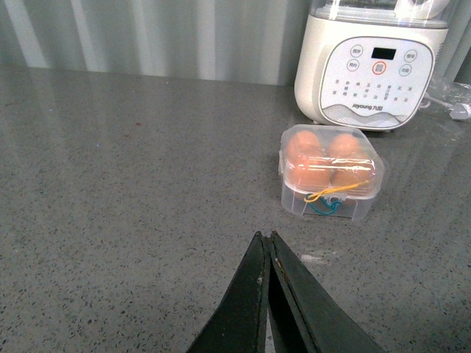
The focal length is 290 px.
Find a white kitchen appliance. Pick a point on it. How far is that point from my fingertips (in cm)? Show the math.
Where the fingertips would meet: at (261, 242), depth ≈ 10.2 cm
White kitchen appliance: at (370, 51), depth ≈ 42.0 cm
Forward = object depth − fingertip depth = 42.0 − 10.2 = 31.8 cm
Right of the fingertips ≈ 18.6 cm
Down from the fingertips ≈ -20.8 cm
Distance = √(forward² + right² + down²) = √(31.8² + 18.6² + (-20.8)²) = 42.3 cm
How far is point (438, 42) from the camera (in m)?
0.42
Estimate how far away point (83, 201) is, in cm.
32.0
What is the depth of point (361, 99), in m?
0.46
